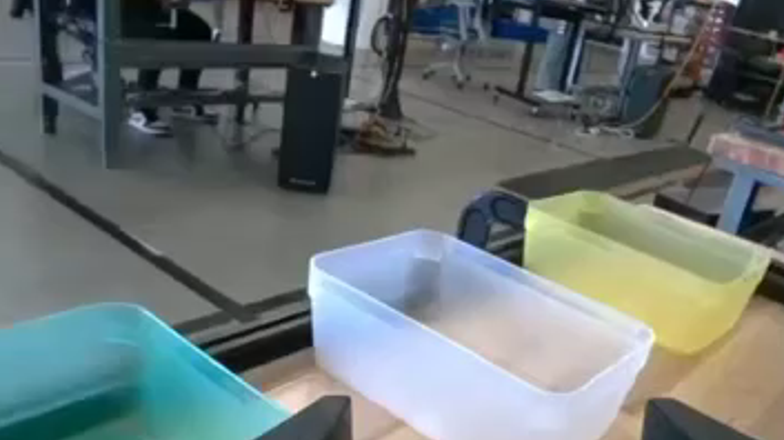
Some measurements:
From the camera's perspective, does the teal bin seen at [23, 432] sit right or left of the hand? left
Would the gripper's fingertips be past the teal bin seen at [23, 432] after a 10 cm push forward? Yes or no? no
